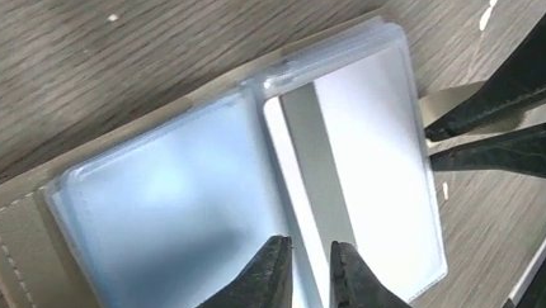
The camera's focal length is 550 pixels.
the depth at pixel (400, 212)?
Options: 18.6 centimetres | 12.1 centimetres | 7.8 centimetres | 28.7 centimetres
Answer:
18.6 centimetres
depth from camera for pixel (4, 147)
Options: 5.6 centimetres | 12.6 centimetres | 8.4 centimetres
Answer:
12.6 centimetres
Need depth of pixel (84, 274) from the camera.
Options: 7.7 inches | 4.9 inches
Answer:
4.9 inches
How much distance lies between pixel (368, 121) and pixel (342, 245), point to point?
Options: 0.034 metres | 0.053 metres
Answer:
0.053 metres
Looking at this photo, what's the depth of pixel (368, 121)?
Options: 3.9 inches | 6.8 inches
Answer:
6.8 inches
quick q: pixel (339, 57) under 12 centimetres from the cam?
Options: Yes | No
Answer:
No
